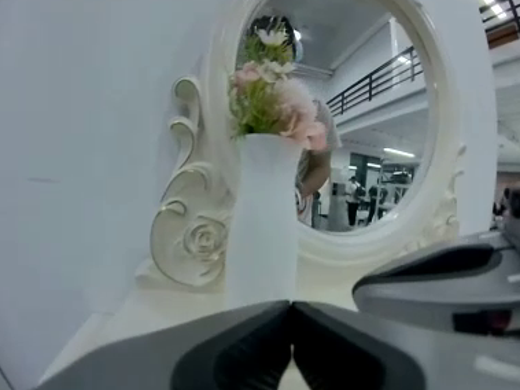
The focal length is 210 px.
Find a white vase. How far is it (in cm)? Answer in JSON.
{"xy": [261, 246], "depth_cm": 21.6}
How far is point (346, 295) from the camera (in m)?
0.34
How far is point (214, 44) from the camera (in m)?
0.26
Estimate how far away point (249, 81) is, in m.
0.18
